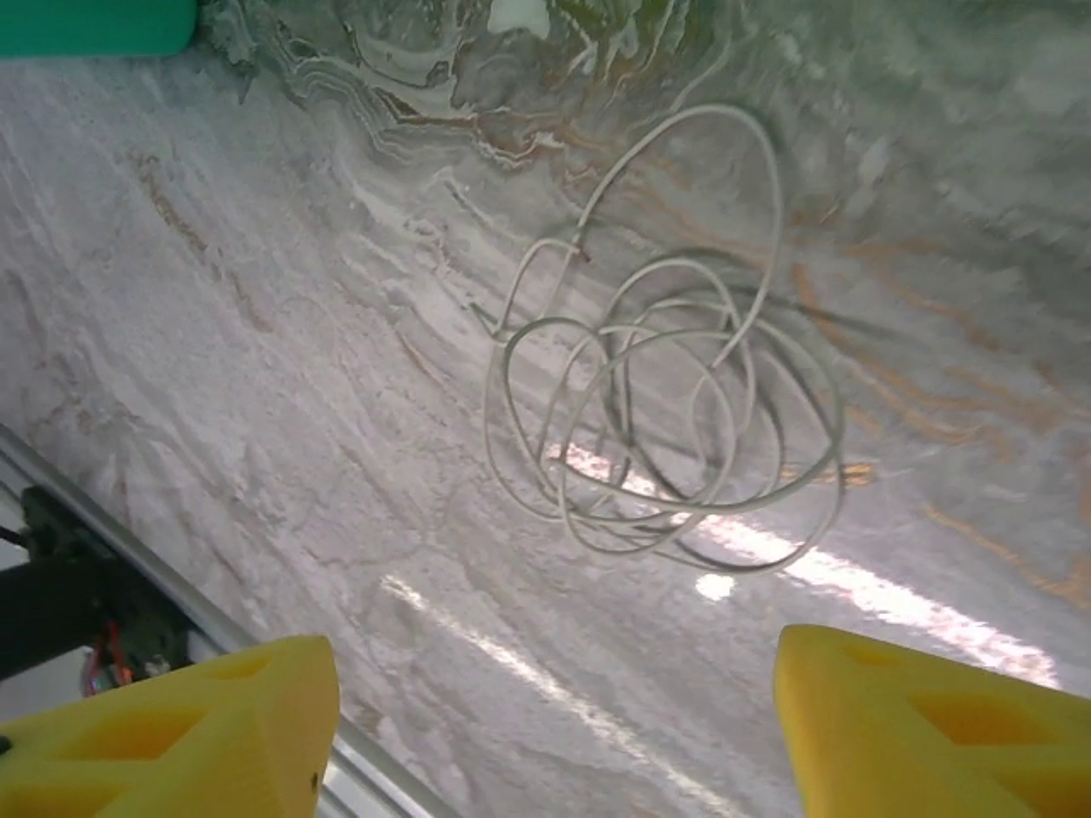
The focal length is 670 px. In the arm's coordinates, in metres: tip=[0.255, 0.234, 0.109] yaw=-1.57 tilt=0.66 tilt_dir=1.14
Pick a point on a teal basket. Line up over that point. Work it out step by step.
Teal basket: at (86, 24)
Spot straight below the gripper: (765, 490)
Offset right in the image ≈ -0.218 m
Offset up in the image ≈ 0.142 m
Image right, in the arm's axes = (cos(yaw), sin(yaw)) = (cos(-1.57), sin(-1.57)) = (0.001, -1.000)
Image up, in the arm's axes = (-sin(yaw), cos(yaw)) = (1.000, 0.001)
Move = offset right * image right + offset up * image up = -0.218 * (0.001, -1.000) + 0.142 * (1.000, 0.001) = (0.142, 0.218) m
New position = tip + move = (0.255, 0.234) + (0.142, 0.218) = (0.397, 0.452) m
Distance to move = sqrt(0.142^2 + 0.218^2) = 0.260 m
Already lined up (within 0.02 m)? 0.260 >= 0.02, so no
